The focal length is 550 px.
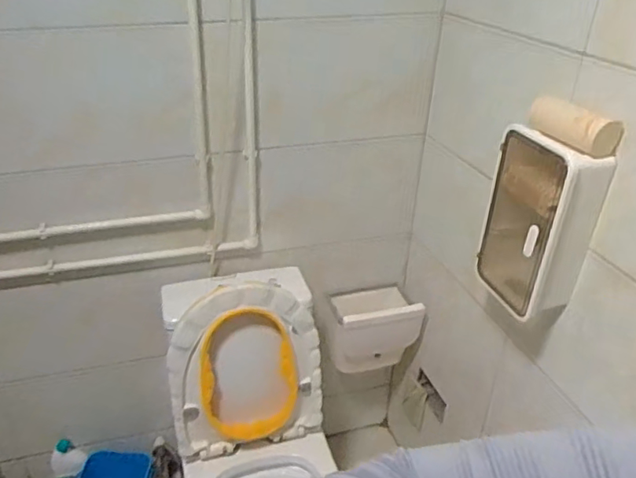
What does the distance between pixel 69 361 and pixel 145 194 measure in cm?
51.4

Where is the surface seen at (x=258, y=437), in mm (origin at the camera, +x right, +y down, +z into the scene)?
(-155, 502, 1390)

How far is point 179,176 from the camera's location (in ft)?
5.180

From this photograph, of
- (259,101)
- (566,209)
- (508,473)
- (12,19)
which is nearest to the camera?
(508,473)

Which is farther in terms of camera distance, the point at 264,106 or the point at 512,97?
the point at 264,106

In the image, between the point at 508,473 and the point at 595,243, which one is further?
the point at 595,243

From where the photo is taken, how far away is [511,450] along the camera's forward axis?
1.070 feet

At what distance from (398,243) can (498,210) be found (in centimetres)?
57.2

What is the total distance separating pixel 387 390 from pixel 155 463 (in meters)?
0.810

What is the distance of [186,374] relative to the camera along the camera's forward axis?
4.114 ft

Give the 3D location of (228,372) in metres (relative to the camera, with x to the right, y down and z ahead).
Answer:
(-0.217, 0.320, 1.306)

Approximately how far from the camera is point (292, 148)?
1.378 metres

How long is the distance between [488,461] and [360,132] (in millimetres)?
1180

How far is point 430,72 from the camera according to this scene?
4.604ft

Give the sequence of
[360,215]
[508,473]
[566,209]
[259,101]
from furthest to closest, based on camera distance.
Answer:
1. [360,215]
2. [259,101]
3. [566,209]
4. [508,473]

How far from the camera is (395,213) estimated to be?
1584 millimetres

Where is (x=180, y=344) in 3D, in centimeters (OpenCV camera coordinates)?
(-31.1, 23.6, 121.6)

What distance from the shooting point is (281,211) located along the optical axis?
1.440 meters

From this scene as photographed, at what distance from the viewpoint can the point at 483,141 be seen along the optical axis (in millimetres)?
1223

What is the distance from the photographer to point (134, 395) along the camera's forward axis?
1.641 meters

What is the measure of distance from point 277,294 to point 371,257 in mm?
414

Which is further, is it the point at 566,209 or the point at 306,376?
the point at 306,376

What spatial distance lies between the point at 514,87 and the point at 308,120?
1.601 feet
